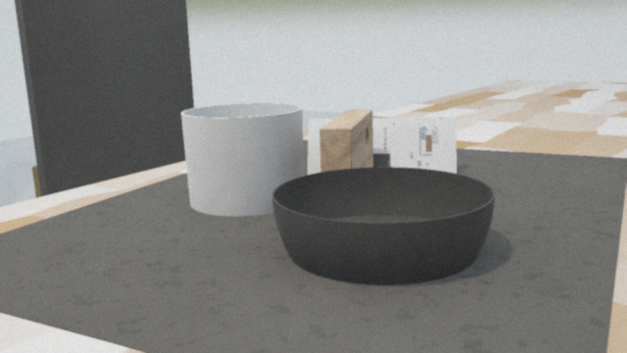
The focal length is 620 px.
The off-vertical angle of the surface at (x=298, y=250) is 17°.
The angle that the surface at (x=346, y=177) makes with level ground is 86°.
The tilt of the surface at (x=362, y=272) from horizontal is 70°.
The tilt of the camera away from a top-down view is 77°.
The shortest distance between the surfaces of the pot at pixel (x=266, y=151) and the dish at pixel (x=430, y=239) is 0.048 meters.
